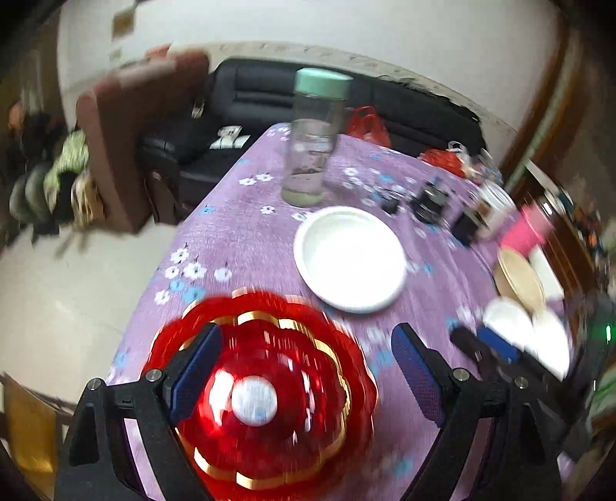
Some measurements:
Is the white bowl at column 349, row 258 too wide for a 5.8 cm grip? yes
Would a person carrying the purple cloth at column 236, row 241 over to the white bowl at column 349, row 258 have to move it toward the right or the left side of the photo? right
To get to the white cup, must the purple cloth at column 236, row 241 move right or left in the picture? right
